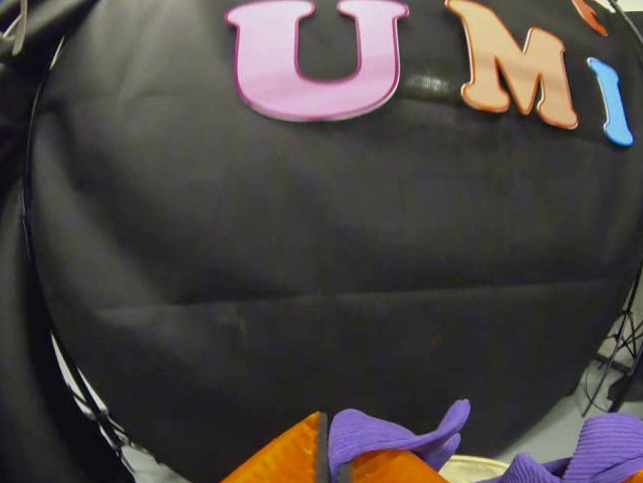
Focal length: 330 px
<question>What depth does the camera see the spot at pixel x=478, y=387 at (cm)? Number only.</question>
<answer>51.4</answer>
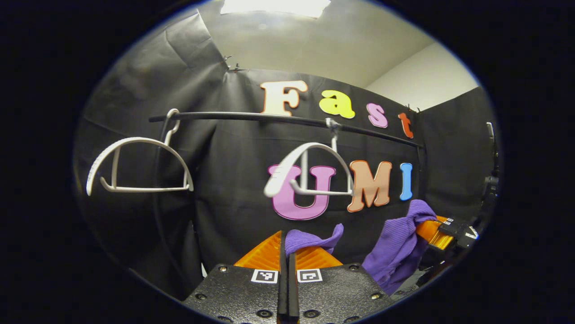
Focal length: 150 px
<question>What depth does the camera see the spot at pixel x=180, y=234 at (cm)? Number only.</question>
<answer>35.5</answer>
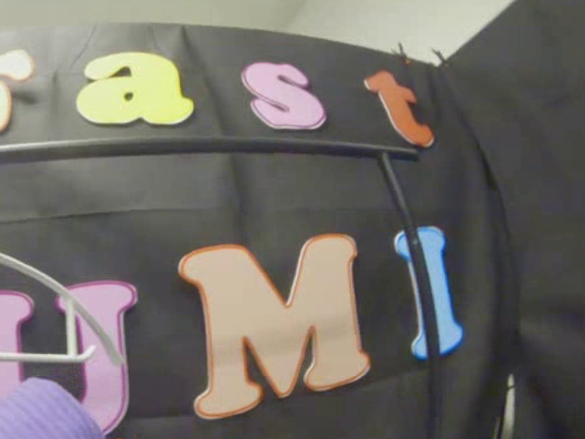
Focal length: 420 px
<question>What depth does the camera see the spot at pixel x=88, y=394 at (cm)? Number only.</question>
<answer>49.0</answer>
